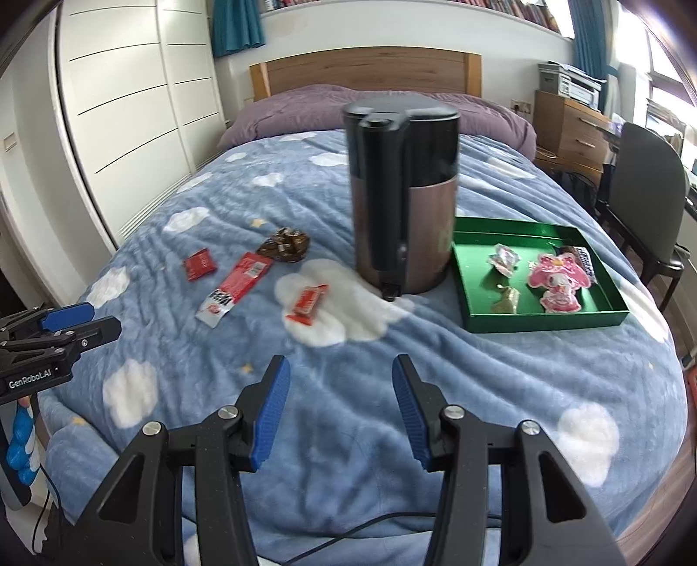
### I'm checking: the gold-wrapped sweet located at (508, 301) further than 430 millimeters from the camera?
No

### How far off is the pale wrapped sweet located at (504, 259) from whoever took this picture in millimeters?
339

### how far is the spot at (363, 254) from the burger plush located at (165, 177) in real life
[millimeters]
Not in the image

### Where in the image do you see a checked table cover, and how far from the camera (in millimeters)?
No checked table cover in view

